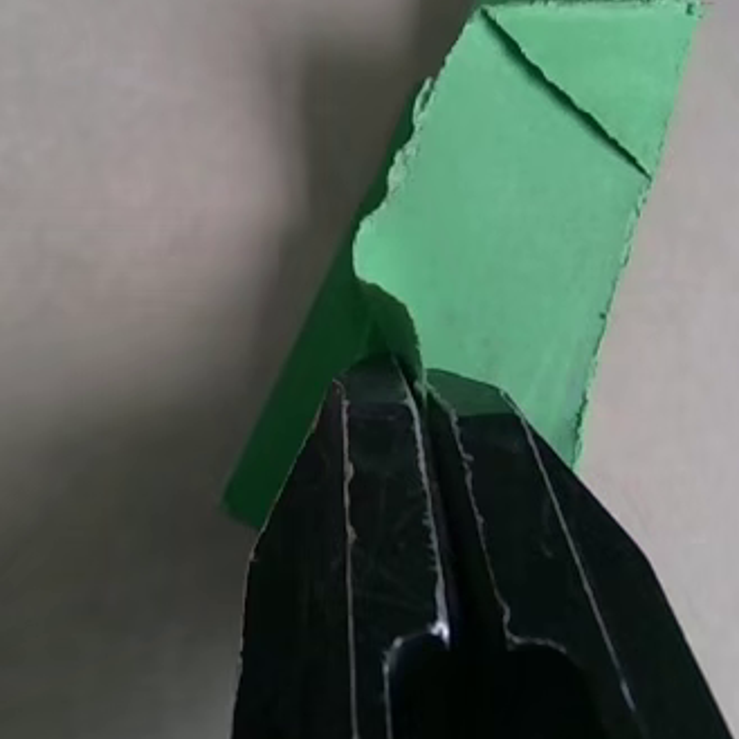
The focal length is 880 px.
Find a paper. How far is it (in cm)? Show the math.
Position in the image: (481, 259)
Opposite edges: (381, 177), (615, 288)
Size in the image = sqrt((615 - 381)^2 + (288 - 177)^2) = 259 px
Real size ≈ 3.8 cm
Distance = focal length * real size / size in the image = 880 * 3.8 / 259 = 12.9 cm
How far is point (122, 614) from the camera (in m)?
0.08
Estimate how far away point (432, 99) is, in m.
0.13
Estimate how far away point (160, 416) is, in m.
0.10
